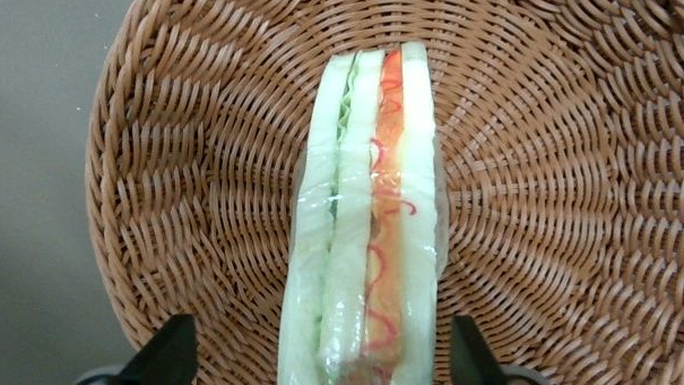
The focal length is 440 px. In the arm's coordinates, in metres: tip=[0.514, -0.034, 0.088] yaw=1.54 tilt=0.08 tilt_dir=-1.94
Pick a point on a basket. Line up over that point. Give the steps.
Basket: at (559, 187)
Going straight down, the gripper lands at: (326, 323)
Error right in the picture ≈ 0.108 m
Error up in the picture ≈ 0.040 m
Picture right, in the arm's axes = (cos(yaw), sin(yaw)) = (cos(1.54), sin(1.54)) = (0.031, 1.000)
Picture up, in the arm's axes = (-sin(yaw), cos(yaw)) = (-1.000, 0.031)
Move = error right × picture right + error up × picture up = 0.108 × (0.031, 1.000) + 0.040 × (-1.000, 0.031) = (-0.037, 0.109) m
New position = tip + move = (0.514, -0.034) + (-0.037, 0.109) = (0.477, 0.075) m
Length of the move = √((-0.037)² + 0.109²) = 0.115 m
Lined up already (within 0.02 m)? 0.115 ≥ 0.02, so no
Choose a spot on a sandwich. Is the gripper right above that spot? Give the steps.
Sandwich: at (368, 233)
Going straight down, the gripper lands at: (326, 323)
Error right in the picture ≈ 0.017 m
Error up in the picture ≈ 0.039 m
Picture right, in the arm's axes = (cos(yaw), sin(yaw)) = (cos(1.54), sin(1.54)) = (0.031, 1.000)
Picture up, in the arm's axes = (-sin(yaw), cos(yaw)) = (-1.000, 0.031)
Move = error right × picture right + error up × picture up = 0.017 × (0.031, 1.000) + 0.039 × (-1.000, 0.031) = (-0.038, 0.018) m
New position = tip + move = (0.514, -0.034) + (-0.038, 0.018) = (0.476, -0.016) m
Length of the move = √((-0.038)² + 0.018²) = 0.042 m
Lined up (within 0.02 m)? 0.042 ≥ 0.02, so no
